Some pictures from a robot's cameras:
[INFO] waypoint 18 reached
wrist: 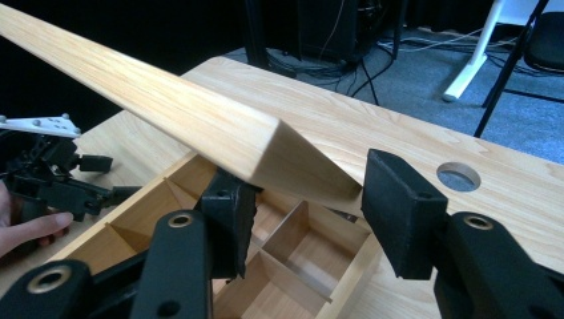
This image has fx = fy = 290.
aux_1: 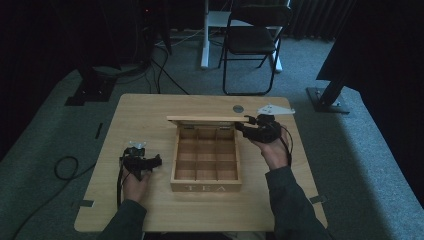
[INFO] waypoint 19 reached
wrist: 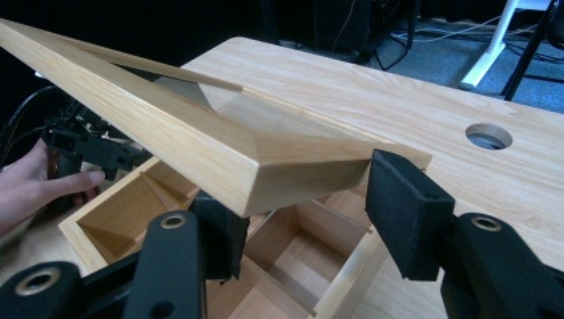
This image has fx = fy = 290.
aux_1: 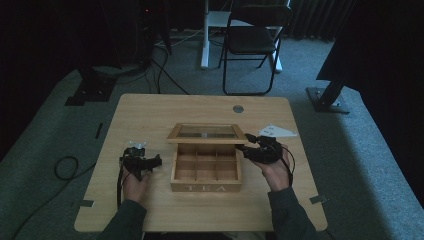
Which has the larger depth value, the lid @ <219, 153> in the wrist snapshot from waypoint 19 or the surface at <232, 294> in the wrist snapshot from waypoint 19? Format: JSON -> {"estimate": "surface at <232, 294> in the wrist snapshot from waypoint 19"}
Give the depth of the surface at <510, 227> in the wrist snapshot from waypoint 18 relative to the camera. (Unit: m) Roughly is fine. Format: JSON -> {"estimate_m": 0.31}
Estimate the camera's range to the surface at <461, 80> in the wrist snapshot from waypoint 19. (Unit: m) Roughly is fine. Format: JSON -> {"estimate_m": 1.41}
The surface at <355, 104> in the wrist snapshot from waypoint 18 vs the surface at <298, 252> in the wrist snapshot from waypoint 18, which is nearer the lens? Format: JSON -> {"estimate": "surface at <298, 252> in the wrist snapshot from waypoint 18"}
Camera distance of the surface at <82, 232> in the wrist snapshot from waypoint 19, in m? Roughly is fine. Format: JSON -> {"estimate_m": 0.24}
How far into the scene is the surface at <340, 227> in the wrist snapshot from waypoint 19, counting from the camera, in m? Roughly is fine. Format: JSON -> {"estimate_m": 0.23}
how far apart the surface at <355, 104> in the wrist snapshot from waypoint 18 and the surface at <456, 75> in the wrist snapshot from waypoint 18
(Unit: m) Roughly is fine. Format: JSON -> {"estimate_m": 1.37}
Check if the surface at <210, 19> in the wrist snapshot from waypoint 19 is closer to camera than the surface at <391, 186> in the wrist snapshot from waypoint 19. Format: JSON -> {"estimate": false}
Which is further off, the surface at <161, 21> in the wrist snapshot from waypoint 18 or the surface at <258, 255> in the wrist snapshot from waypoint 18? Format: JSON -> {"estimate": "surface at <161, 21> in the wrist snapshot from waypoint 18"}
